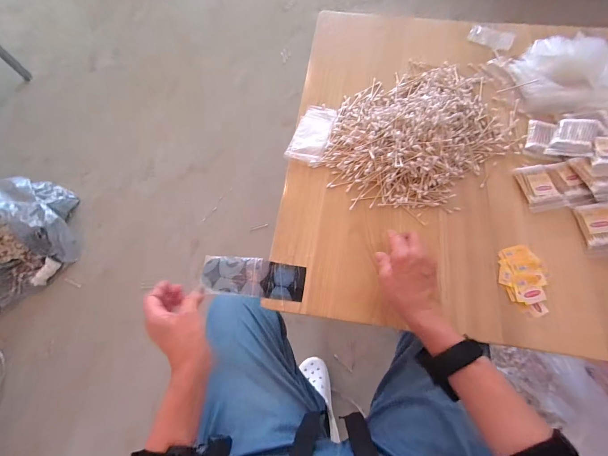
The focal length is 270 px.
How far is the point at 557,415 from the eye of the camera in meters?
0.643

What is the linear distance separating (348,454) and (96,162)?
133.6 centimetres

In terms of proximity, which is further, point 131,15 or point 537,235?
point 131,15

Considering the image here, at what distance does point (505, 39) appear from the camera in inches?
26.08

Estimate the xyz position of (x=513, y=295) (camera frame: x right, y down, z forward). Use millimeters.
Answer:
(339, 109, 441)

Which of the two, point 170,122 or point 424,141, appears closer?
point 424,141

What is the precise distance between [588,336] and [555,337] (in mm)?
55

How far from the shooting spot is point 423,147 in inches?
19.82

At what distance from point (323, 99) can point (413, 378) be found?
57.3 centimetres

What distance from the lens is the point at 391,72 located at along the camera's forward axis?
0.634 m

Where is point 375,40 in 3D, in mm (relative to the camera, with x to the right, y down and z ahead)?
(177, -466, 677)

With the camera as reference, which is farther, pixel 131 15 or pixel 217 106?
pixel 131 15

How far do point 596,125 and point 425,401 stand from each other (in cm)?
59.3

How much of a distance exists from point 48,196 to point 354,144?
1147 millimetres

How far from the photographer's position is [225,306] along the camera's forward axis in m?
0.501

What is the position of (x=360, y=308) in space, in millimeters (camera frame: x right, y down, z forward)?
(92, 132, 445)

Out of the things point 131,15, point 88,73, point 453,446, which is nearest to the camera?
point 453,446

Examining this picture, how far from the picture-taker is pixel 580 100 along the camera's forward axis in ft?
1.852

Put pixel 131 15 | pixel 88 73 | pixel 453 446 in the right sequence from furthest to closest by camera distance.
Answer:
1. pixel 131 15
2. pixel 88 73
3. pixel 453 446

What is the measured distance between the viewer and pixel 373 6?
156.7cm

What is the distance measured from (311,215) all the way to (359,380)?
2.004 ft

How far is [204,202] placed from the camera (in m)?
1.092

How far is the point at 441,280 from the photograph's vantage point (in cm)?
46.2
